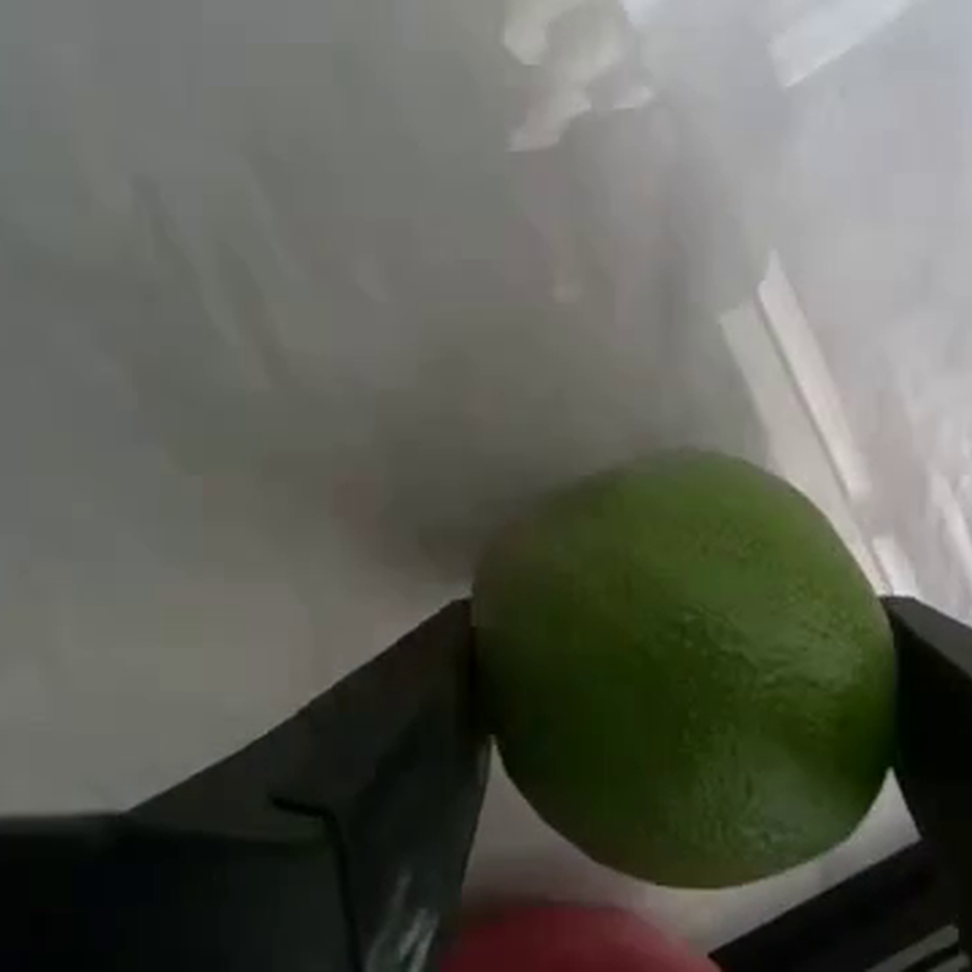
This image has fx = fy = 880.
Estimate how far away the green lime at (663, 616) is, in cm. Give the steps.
Real size ≈ 4.4 cm
Edge pixels: (602, 474), (773, 873)
Size in the image = √((773 - 602)² + (873 - 474)²) = 434 px
Distance from the camera = focal length · real size / size in the image = 880 · 4.4 / 434 = 8.9 cm
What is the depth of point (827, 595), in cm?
8.8
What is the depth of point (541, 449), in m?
0.112
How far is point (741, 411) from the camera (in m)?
0.117
